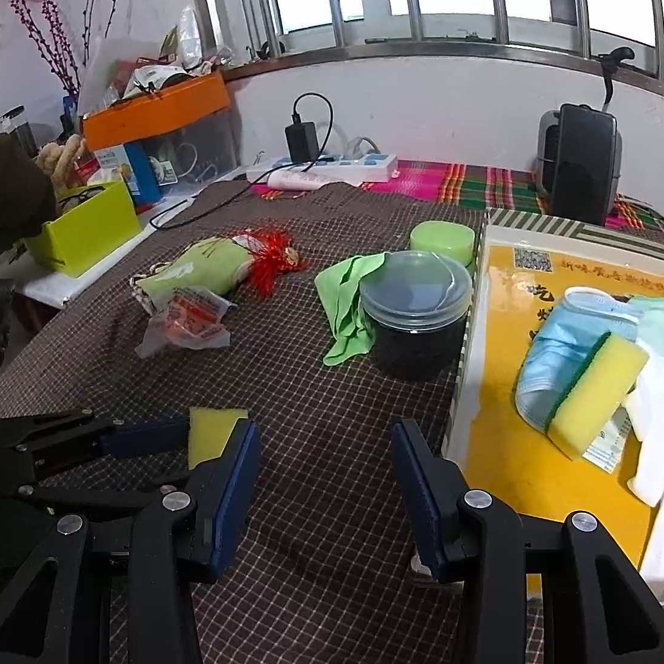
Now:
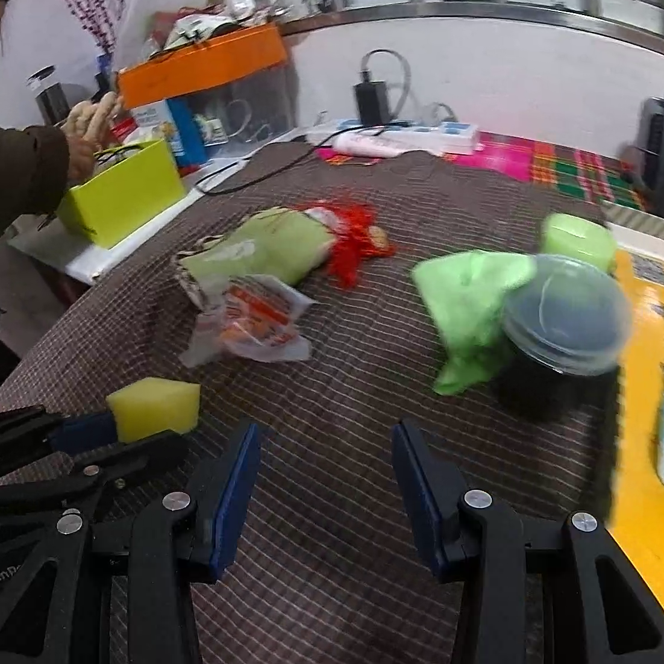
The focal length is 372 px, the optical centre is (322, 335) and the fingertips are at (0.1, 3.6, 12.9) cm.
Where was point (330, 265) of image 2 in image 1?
[252, 279]
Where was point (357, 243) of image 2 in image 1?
[273, 261]
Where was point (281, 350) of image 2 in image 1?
[209, 340]
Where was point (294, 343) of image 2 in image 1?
[219, 335]
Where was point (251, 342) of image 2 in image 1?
[187, 336]
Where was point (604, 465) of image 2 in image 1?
[450, 401]
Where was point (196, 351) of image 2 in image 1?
[147, 345]
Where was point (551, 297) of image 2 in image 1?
[398, 280]
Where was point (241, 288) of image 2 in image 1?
[181, 297]
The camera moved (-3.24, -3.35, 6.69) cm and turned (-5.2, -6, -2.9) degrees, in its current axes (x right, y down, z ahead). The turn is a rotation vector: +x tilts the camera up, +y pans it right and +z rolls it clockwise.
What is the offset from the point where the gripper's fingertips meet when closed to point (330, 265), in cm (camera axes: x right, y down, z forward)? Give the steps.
In image 1: (252, 279)
Lens distortion: too large to triangulate
Depth ≈ 26.9 cm
Right of the camera = (x - centre x) × depth / focal length = (330 - 322) × 26.9 / 372 = 0.6 cm
Down from the camera = (y - centre y) × depth / focal length = (265 - 335) × 26.9 / 372 = -5.1 cm
Offset = (right, down, depth) - fingertips = (0.6, -5.1, 26.9) - (0.1, 3.6, 12.9) = (0.5, -8.7, 14.0) cm
If I closed now, would that point be between the fingertips? no
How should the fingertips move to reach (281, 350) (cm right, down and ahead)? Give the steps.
In image 1: (209, 340)
Lens distortion: small
Corrected for the turn = (209, 340) rotated by (5.2, 6, 2.9) degrees = (251, 302)
Disparity in y = 302 - 350 = -48 px
Pixels from centre = 302 - 335 = -33 px
Depth = (focal length × move down - pixels from centre × move ahead) / disparity = (372 × (-3.35) - (-33) × 6.69) / (-48) = (-1246.2 - (-220.77)) / (-48) = -1025.43 / (-48) = 21.4 cm
Right of the camera = (x - centre x) × depth / focal length = (281 - 322) × 21.4 / 372 = -2.4 cm
Down from the camera = (y - centre y) × depth / focal length = (350 - 335) × 21.4 / 372 = 0.9 cm
Offset = (right, down, depth) - fingertips = (-2.4, 0.9, 21.4) - (0.1, 3.6, 12.9) = (-2.5, -2.7, 8.5) cm
If I closed now, would that point be between the fingertips? no
